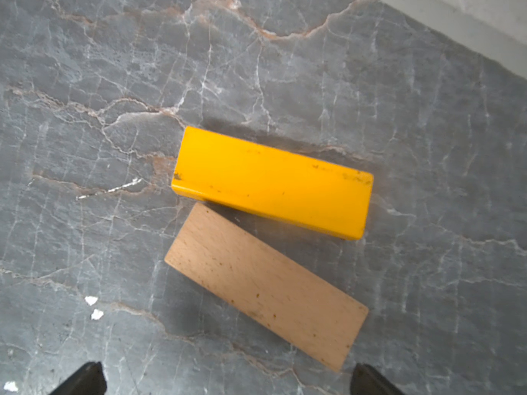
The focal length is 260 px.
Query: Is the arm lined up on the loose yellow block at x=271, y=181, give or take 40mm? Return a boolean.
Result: false
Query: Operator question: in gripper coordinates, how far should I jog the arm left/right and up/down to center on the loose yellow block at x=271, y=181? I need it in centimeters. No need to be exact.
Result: right by 2cm, then up by 5cm
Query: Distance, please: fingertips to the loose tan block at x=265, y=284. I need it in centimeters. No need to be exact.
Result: 4cm
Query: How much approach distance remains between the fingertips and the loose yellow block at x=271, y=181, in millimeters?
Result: 51mm
